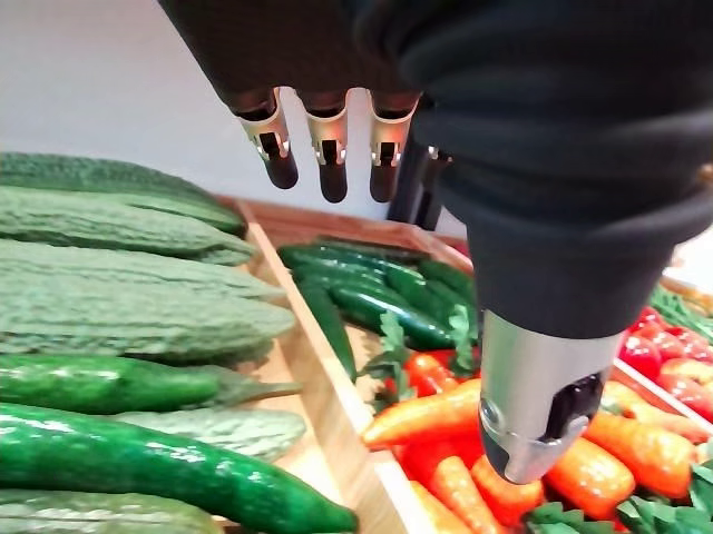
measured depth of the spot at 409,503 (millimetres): 200
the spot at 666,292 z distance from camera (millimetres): 761
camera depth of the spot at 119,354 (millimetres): 204
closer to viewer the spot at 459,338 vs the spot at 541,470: spot at 541,470
